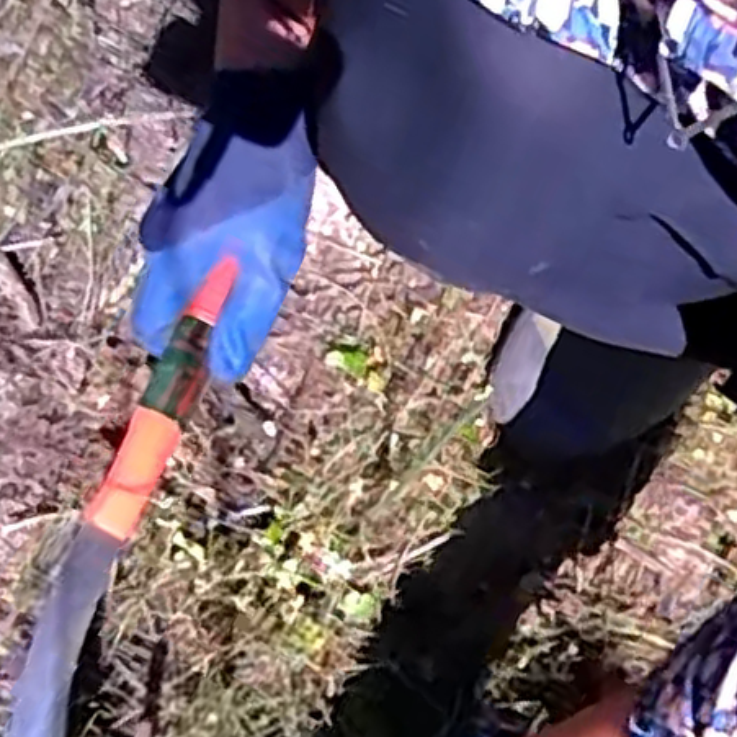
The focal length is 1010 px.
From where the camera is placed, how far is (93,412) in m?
0.550

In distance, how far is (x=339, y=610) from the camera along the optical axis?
0.532 metres

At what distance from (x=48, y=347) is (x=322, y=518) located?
0.595ft

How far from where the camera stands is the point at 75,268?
23.19 inches

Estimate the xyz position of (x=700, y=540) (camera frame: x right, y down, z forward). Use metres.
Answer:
(0.188, 0.096, 0.592)

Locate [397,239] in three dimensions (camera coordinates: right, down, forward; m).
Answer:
(0.009, -0.042, 0.323)

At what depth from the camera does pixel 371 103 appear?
29.1 cm

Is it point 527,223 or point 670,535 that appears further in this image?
point 670,535

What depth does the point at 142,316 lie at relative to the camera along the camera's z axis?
0.467 meters

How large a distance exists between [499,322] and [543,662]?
0.192m

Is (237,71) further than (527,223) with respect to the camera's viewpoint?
Yes

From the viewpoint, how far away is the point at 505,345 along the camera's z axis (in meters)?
0.585

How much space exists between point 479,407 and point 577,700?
163 mm

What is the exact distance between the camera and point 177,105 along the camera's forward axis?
61.7 centimetres

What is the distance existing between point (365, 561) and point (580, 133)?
1.021ft

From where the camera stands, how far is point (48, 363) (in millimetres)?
558

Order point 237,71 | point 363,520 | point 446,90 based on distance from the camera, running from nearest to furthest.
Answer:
point 446,90 → point 237,71 → point 363,520

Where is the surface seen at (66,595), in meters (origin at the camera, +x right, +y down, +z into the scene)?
(-0.123, 0.091, 0.414)

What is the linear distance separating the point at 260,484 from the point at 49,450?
11.3cm

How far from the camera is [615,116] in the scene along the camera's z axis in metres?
0.275

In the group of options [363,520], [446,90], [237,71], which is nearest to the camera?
[446,90]

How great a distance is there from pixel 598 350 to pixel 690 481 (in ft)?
0.319
